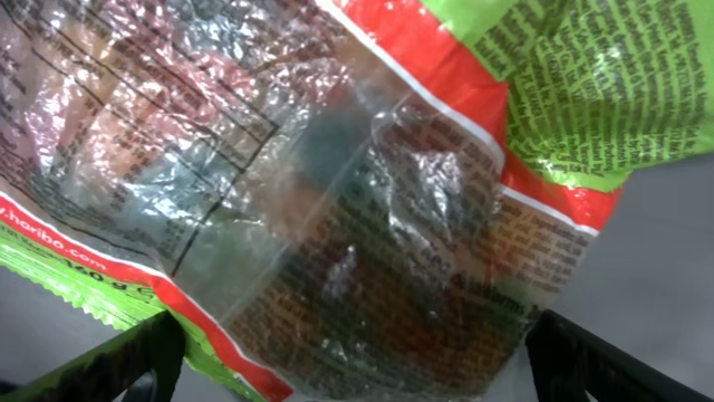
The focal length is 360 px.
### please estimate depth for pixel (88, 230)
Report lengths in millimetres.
It's roughly 78 mm from the lens.

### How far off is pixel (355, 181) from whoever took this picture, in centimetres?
Approximately 6.7 cm.

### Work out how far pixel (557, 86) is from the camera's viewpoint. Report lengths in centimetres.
Estimated at 7.1 cm.

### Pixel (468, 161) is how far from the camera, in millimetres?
Somewhere near 68 mm.

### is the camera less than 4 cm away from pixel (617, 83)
Nope.

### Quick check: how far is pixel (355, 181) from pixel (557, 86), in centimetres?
Somewhere around 4.4 cm.

